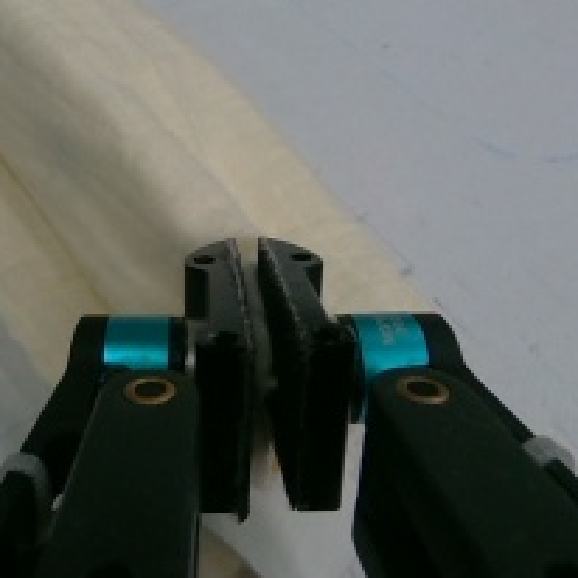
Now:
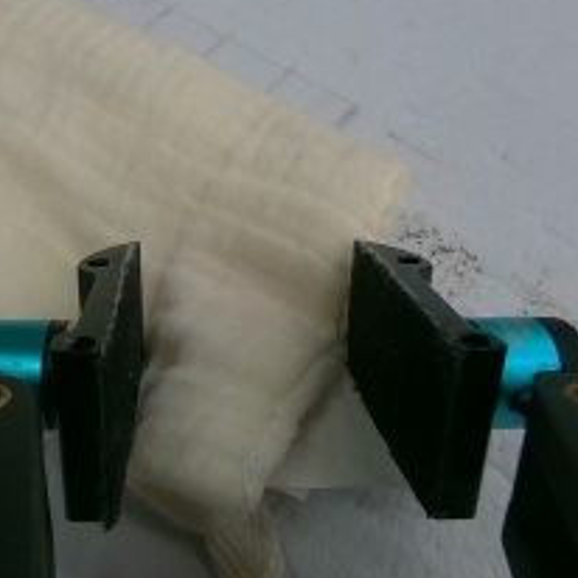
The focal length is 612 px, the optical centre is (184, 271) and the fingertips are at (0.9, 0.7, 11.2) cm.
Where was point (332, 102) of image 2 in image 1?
[393, 257]
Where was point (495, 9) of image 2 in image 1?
[554, 208]
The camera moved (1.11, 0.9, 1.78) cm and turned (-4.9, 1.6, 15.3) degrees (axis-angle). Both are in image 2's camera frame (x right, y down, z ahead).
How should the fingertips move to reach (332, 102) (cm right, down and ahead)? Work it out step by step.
In image 1: (393, 257)
Lens distortion: small
Without the rotation = (393, 257) rotated by (4.9, -1.6, -15.3) degrees = (358, 153)
Disparity in y = 153 - 102 = 51 px
Pixels from centre = 153 - 271 = -118 px
Depth = (focal length * move down - pixels from centre * move ahead) / disparity = (612 * 0.9 - (-118) * 1.78) / 51 = (550.8 - (-210.04)) / 51 = 760.84 / 51 = 14.9 cm
Right of the camera = (x - centre x) * depth / focal length = (332 - 184) * 14.9 / 612 = 3.6 cm
Down from the camera = (y - centre y) * depth / focal length = (102 - 271) * 14.9 / 612 = -4.1 cm
Offset = (right, down, depth) - fingertips = (3.6, -4.1, 14.9) - (0.9, 0.7, 11.2) = (2.7, -4.8, 3.7) cm
Is that point where the fingertips would close? no
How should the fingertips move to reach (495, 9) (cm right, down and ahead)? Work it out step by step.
In image 1: (554, 208)
Lens distortion: small
Without the rotation = (554, 208) rotated by (4.9, -1.6, -15.3) degrees = (501, 62)
Disparity in y = 62 - 9 = 53 px
Pixels from centre = 62 - 271 = -209 px
Depth = (focal length * move down - pixels from centre * move ahead) / disparity = (612 * 0.9 - (-209) * 1.78) / 53 = (550.8 - (-372.02)) / 53 = 922.82 / 53 = 17.4 cm
Right of the camera = (x - centre x) * depth / focal length = (495 - 184) * 17.4 / 612 = 8.8 cm
Down from the camera = (y - centre y) * depth / focal length = (9 - 271) * 17.4 / 612 = -7.4 cm
Offset = (right, down, depth) - fingertips = (8.8, -7.4, 17.4) - (0.9, 0.7, 11.2) = (7.9, -8.1, 6.2) cm
Is that point where the fingertips would close? no
